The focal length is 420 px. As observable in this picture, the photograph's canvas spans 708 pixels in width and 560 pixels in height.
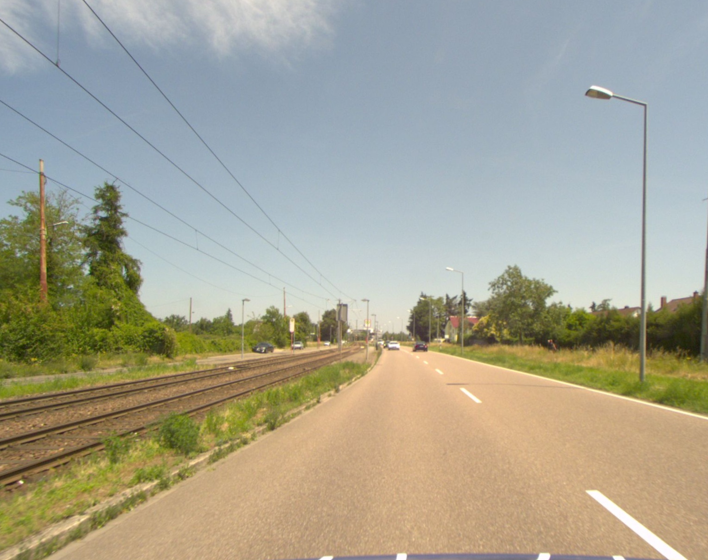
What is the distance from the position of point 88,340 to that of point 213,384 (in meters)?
14.5

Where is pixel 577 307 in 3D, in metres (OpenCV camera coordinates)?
(33.81, 4.09, 59.85)

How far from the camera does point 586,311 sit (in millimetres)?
56893

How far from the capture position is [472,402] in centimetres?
1038

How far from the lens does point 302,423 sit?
27.7 feet

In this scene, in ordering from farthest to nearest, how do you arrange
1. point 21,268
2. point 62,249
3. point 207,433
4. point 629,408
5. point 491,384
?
point 62,249 → point 21,268 → point 491,384 → point 629,408 → point 207,433

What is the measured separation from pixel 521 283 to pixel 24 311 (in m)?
48.4

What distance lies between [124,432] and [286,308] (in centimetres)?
7409

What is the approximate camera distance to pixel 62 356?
24.1 metres

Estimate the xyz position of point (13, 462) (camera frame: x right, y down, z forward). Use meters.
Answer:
(-4.99, 2.74, 6.58)

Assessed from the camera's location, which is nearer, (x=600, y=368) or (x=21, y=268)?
(x=600, y=368)

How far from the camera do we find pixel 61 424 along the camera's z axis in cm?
923

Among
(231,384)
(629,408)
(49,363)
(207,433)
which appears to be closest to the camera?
(207,433)

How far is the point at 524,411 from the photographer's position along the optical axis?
8799 mm

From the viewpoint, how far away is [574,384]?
13.3 metres

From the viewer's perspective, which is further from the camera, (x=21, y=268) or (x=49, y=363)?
(x=21, y=268)

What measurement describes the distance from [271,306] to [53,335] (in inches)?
2013

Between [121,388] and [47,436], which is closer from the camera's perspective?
[47,436]

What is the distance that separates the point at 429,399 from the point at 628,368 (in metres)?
11.3

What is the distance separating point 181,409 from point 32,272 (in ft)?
124

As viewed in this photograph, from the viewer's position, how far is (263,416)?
862cm

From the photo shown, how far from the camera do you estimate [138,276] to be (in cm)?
4696

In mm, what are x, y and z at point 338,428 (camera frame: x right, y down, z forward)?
(-261, 2838, 7868)
